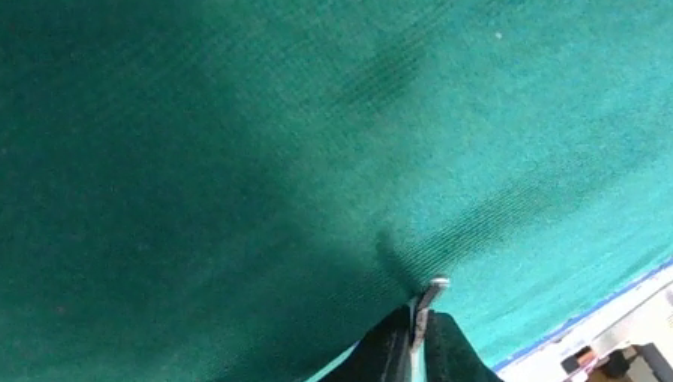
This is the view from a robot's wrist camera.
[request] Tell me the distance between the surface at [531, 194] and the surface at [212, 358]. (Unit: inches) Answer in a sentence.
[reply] The vector from the surface at [531, 194] to the surface at [212, 358] has a length of 2.6 inches.
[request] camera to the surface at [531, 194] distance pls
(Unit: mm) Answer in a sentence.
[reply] The z-distance from the camera to the surface at [531, 194] is 123 millimeters.
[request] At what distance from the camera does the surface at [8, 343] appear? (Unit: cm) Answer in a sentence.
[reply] In this image, the depth of the surface at [8, 343] is roughly 7.4 centimeters.
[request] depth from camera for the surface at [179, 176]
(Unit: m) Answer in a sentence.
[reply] The surface at [179, 176] is at a depth of 0.064 meters.
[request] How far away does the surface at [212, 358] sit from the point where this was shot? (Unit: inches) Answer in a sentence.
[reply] The depth of the surface at [212, 358] is 4.2 inches.
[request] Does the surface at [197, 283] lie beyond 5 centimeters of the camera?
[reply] Yes
